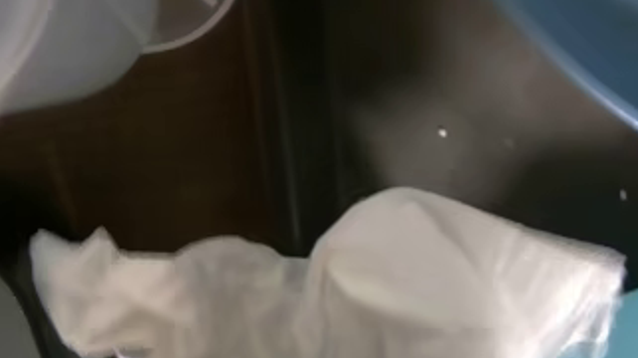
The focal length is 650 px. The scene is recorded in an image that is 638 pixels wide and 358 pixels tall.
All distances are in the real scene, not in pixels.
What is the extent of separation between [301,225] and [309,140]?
0.058 ft

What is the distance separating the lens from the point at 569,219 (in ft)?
0.448

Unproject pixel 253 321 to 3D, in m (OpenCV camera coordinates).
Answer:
(-0.010, 0.023, 0.107)

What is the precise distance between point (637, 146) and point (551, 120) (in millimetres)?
21

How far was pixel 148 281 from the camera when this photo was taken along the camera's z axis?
0.117 metres

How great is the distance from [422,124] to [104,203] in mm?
65

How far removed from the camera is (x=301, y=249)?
134mm

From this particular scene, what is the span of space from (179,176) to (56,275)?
29 mm

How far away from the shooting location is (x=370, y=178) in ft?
0.433

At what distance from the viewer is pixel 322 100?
0.420 ft

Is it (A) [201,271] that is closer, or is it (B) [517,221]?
(A) [201,271]

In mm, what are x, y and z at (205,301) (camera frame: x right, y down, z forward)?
(-19, 21, 112)

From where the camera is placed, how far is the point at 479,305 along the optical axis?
0.096m

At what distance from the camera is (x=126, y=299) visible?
0.117 meters

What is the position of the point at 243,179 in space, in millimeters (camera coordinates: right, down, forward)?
(-15, 0, 131)

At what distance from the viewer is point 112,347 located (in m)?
0.117

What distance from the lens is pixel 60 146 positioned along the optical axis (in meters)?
0.127

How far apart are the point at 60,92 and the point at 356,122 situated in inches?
2.20

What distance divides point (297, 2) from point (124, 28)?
0.106 feet
